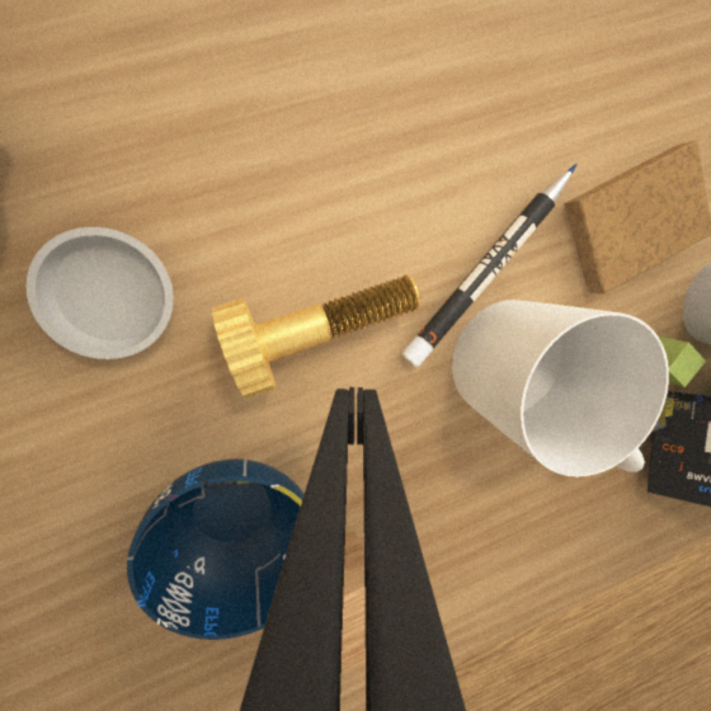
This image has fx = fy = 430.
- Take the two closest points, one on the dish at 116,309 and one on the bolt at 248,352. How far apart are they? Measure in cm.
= 1.9
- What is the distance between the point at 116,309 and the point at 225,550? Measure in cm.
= 15.2
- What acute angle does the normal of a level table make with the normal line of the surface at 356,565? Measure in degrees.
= 90
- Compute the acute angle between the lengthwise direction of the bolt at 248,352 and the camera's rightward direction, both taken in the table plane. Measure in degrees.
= 17
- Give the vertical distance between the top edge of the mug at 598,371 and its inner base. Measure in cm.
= 7.2
